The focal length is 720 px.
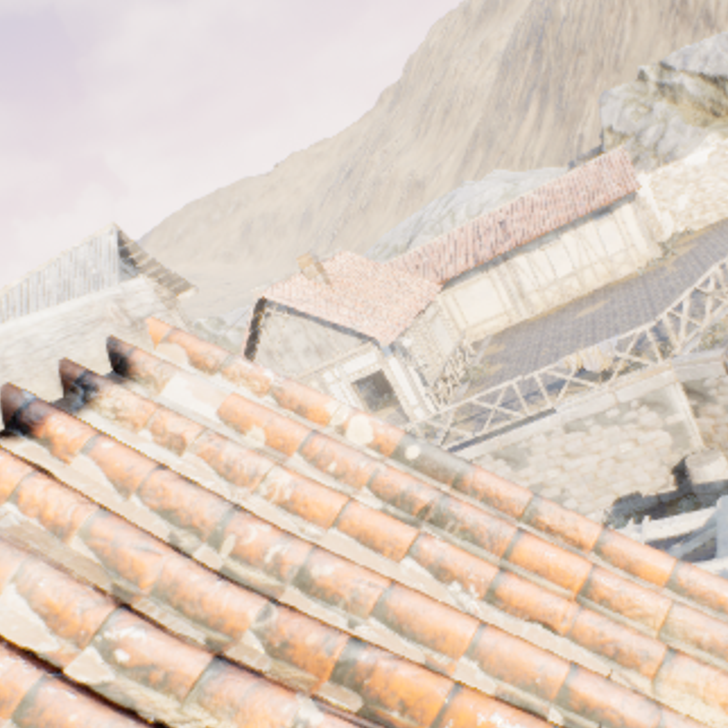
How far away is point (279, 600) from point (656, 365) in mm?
16816

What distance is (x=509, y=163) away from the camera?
244 ft

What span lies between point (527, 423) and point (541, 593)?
55.1ft

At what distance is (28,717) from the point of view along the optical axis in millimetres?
1274

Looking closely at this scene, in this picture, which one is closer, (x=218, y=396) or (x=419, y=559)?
(x=419, y=559)

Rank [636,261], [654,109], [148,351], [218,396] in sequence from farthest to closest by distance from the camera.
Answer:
[654,109]
[636,261]
[148,351]
[218,396]

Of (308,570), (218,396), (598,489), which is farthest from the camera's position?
(598,489)

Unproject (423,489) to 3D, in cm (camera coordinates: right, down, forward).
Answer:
(17, 35, 196)

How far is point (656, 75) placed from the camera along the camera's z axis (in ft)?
120

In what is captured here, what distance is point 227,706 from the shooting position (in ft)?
4.39

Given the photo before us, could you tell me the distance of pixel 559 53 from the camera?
72882 millimetres

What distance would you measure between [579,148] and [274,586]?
65171mm

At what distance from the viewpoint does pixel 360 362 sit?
22858 millimetres

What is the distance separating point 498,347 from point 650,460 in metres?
11.2

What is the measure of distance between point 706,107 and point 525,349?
55.1ft

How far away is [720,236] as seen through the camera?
26.7m

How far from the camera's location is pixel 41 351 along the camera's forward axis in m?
2.12

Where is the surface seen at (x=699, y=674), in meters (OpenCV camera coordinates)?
(0.79, 0.73, 1.57)

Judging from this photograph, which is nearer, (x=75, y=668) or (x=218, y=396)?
(x=75, y=668)

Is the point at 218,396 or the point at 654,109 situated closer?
the point at 218,396

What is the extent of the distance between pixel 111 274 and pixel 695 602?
24967 millimetres

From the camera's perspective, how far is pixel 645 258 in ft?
91.6

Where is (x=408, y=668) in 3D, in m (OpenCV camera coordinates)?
(0.10, 0.63, 1.45)
